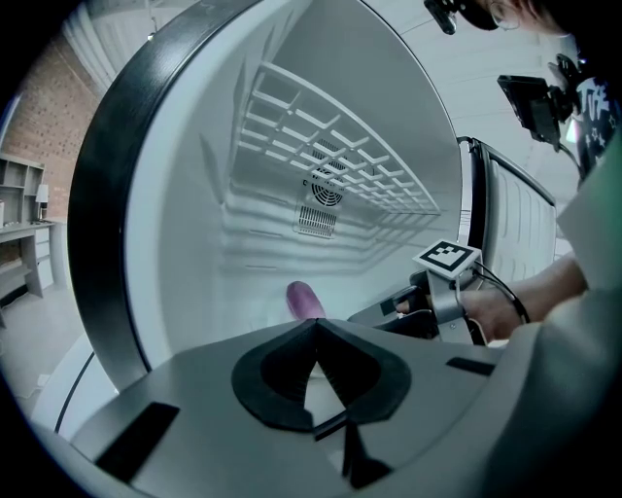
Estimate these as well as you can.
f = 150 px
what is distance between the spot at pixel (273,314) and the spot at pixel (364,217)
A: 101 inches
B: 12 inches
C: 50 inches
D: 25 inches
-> B: 12 inches
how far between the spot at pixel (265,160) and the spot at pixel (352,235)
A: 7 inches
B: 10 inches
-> B: 10 inches
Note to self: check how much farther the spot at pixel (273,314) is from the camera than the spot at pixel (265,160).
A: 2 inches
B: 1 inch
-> A: 2 inches
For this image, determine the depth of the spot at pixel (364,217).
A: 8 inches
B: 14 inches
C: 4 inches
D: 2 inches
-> B: 14 inches
